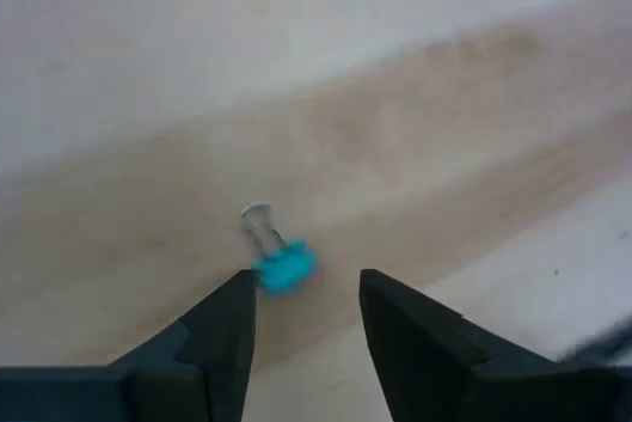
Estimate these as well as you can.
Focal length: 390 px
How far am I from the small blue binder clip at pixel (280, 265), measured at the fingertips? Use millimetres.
11 millimetres
